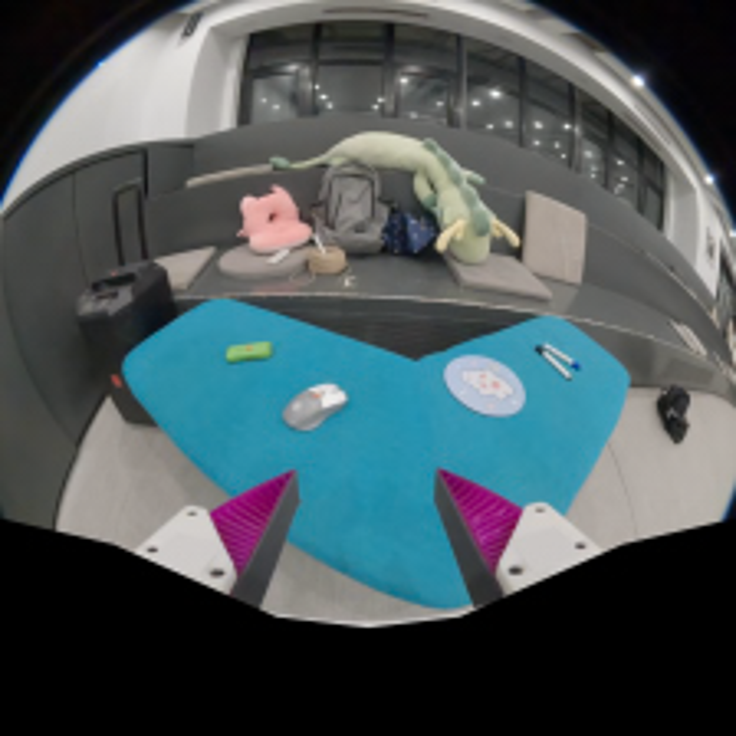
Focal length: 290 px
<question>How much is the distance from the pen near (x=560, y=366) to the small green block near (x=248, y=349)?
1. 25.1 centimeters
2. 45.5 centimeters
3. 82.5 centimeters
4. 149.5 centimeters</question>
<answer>3</answer>
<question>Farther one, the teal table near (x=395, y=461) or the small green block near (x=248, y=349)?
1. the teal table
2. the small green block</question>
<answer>2</answer>
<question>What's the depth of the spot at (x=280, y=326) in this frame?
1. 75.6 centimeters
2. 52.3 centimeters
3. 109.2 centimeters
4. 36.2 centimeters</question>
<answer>1</answer>
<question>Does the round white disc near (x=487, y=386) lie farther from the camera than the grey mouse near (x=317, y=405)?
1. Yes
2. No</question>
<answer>1</answer>
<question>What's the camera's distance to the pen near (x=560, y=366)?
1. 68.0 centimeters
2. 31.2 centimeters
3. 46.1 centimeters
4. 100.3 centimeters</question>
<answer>1</answer>
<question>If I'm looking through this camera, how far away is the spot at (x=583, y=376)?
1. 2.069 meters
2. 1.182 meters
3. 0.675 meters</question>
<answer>3</answer>
